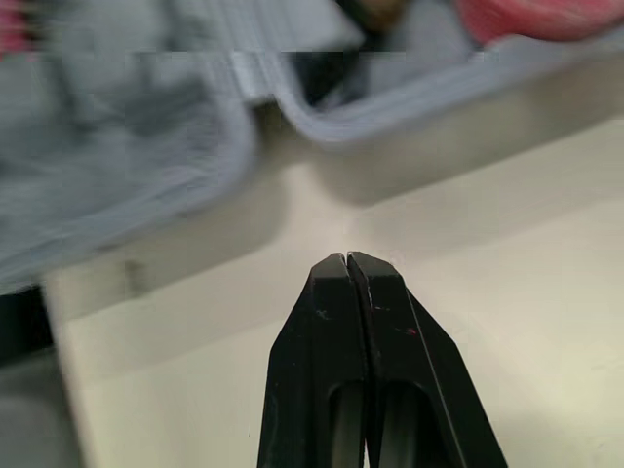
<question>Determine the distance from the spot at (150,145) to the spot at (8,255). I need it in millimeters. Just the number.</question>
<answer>49</answer>
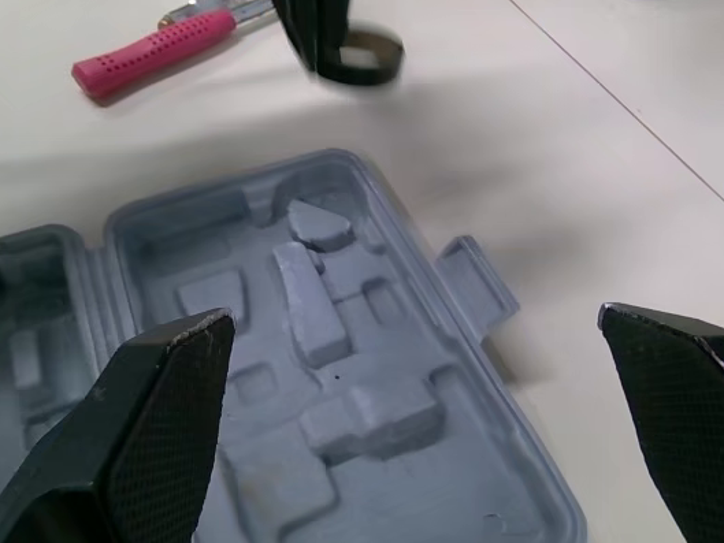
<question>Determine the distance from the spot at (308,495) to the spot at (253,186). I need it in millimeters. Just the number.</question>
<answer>139</answer>
